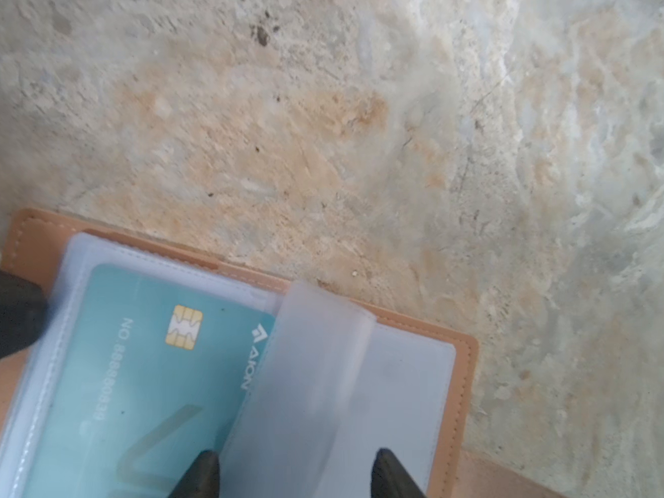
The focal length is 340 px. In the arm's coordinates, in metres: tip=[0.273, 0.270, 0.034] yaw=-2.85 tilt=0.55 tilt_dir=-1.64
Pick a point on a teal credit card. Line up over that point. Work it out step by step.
Teal credit card: at (164, 350)
Where the gripper would land: (282, 463)
Error right in the image: about -0.034 m
Error up in the image: about 0.030 m
Image right, in the arm's axes = (cos(yaw), sin(yaw)) = (cos(-2.85), sin(-2.85)) = (-0.958, -0.287)
Image up, in the arm's axes = (-sin(yaw), cos(yaw)) = (0.287, -0.958)
Move = error right * image right + error up * image up = -0.034 * (-0.958, -0.287) + 0.030 * (0.287, -0.958) = (0.041, -0.019) m
Goal = tip + move = (0.273, 0.270) + (0.041, -0.019) = (0.314, 0.251) m
Length of the move = sqrt(0.041^2 + (-0.019)^2) = 0.045 m
Lined up already (within 0.02 m)? 0.045 >= 0.02, so no
